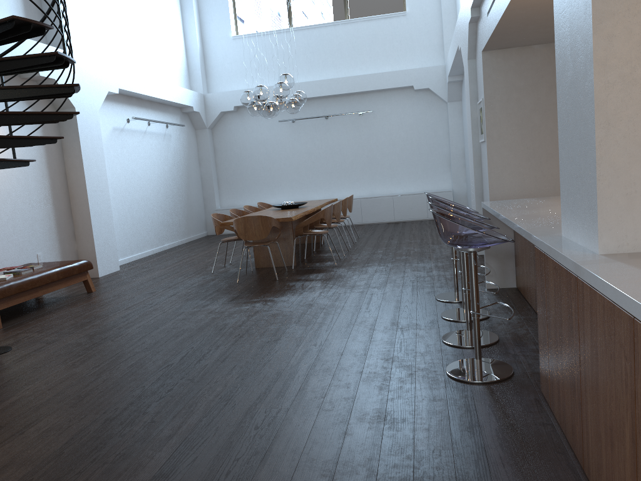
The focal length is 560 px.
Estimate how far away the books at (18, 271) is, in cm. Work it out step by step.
Edges: (3, 272), (33, 271)
Physical span: about 34.7 cm
Span in the image = sqrt((33 - 3)^2 + (272 - 271)^2) = 30 px
Depth = focal length * physical span / span in the image = 560 * 34.7 / 30 = 647.7 cm
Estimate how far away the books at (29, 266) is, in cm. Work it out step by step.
Edges: (21, 266), (43, 267)
Physical span: about 26.7 cm
Span in the image = sqrt((43 - 21)^2 + (267 - 266)^2) = 22 px
Depth = focal length * physical span / span in the image = 560 * 26.7 / 22 = 679.6 cm
